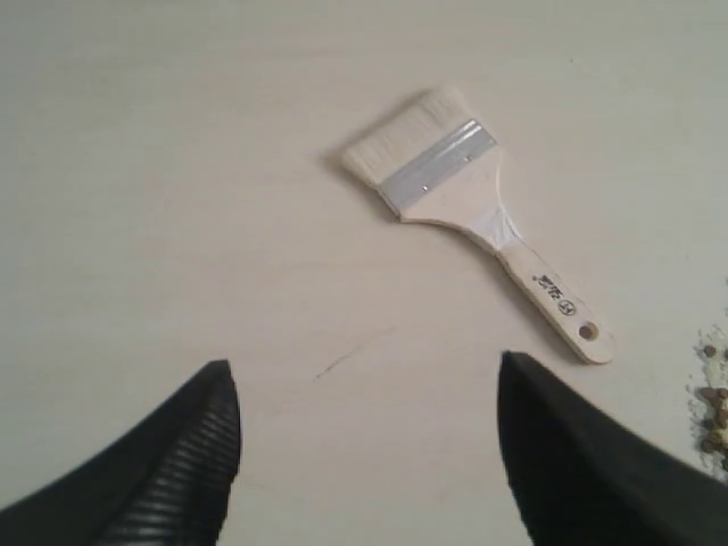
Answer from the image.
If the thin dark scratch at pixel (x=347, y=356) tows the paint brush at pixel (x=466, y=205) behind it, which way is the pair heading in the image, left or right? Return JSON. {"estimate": "left"}
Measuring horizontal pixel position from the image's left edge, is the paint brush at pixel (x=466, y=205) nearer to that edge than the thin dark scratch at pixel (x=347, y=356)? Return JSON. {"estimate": "no"}
